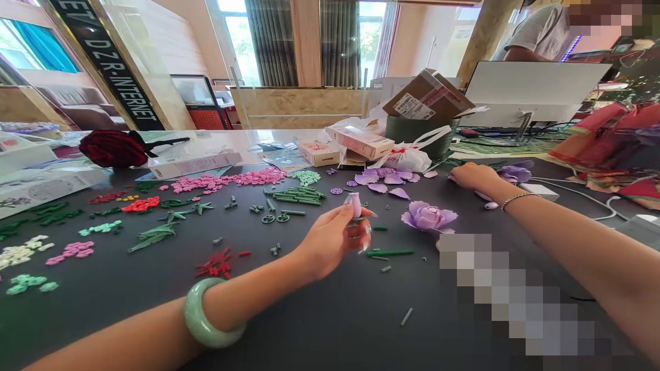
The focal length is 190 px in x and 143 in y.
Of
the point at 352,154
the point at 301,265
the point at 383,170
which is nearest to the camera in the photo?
the point at 301,265

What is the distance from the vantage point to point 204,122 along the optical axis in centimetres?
328.1

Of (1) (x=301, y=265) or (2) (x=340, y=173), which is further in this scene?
(2) (x=340, y=173)

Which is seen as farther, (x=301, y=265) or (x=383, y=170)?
(x=383, y=170)

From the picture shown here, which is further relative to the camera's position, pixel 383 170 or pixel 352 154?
pixel 352 154

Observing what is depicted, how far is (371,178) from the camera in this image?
0.493 m

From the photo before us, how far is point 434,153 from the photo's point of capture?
637mm

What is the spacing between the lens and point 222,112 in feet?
11.006

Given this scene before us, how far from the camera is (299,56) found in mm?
2027

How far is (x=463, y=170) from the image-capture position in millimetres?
408

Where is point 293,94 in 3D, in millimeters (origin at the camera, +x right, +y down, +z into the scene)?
(-458, -1510, 2265)

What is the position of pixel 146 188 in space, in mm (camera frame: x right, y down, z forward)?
(-467, 10, 501)

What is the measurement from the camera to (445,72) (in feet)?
9.095

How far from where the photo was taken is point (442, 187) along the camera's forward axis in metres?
0.471

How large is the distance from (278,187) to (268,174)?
8.7cm

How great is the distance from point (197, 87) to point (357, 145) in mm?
3782

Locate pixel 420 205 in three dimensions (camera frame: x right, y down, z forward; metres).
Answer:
(0.166, 0.047, 0.341)

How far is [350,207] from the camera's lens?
9.68 inches

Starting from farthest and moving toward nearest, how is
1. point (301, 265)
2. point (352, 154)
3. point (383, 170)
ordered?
point (352, 154) → point (383, 170) → point (301, 265)

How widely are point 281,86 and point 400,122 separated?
7.555ft

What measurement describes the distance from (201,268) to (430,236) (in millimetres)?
350

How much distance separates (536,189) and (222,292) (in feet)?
2.058

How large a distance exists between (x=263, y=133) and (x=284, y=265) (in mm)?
8513
